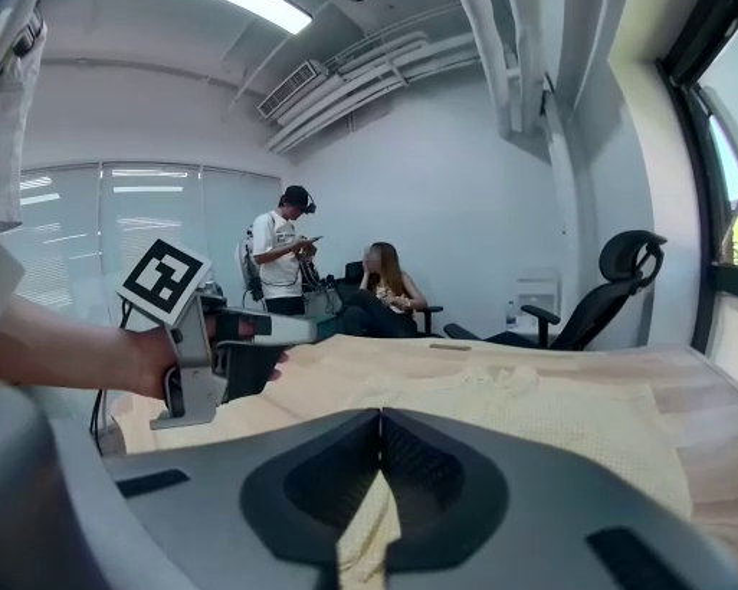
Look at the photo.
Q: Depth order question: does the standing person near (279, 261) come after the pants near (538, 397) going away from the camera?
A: yes
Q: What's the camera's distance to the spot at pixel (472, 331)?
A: around 182.9cm
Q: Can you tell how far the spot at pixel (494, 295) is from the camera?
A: around 168.1cm
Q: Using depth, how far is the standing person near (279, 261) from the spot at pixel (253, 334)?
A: around 134.5cm
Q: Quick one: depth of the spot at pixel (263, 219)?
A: around 135.1cm
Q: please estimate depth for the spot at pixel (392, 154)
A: around 202.0cm
